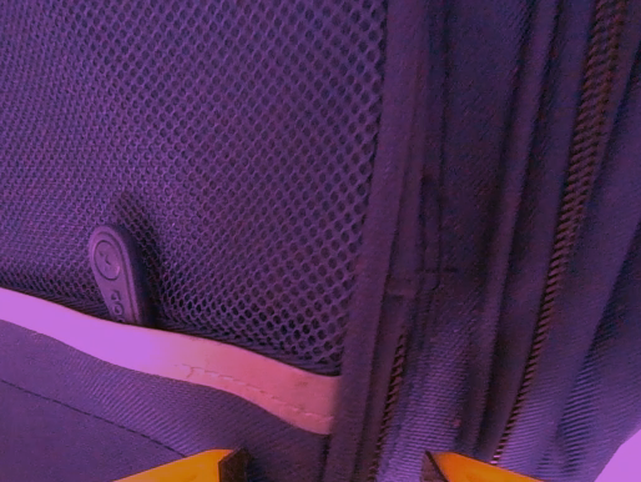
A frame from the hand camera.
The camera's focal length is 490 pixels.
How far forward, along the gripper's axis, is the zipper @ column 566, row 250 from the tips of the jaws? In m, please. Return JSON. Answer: {"estimate_m": 0.014}
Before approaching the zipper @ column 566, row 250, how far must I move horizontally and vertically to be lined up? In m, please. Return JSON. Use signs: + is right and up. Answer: {"right_m": 0.042, "up_m": 0.041}
